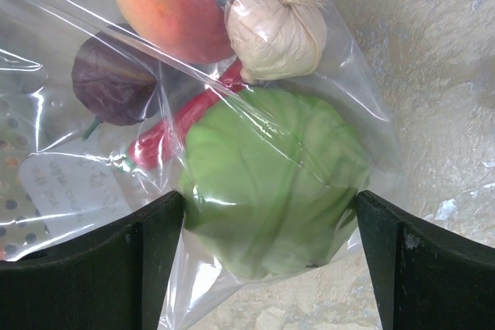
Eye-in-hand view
Operator: Can I get the width of the round green cabbage? Round it.
Robot: about 8 cm
Operator: Checking: how far is the red chili @ column 150, row 149 from the round green cabbage @ column 276, row 171? Round it.
Robot: about 12 cm
